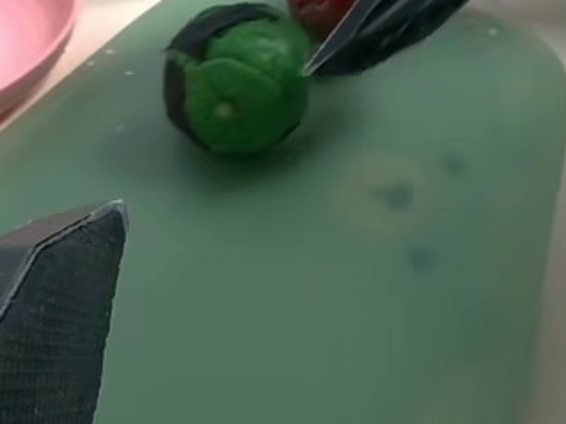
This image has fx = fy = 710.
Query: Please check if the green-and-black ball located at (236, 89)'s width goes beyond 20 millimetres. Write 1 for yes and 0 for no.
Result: 1
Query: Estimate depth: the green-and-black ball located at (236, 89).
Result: Approx. 23.6 centimetres
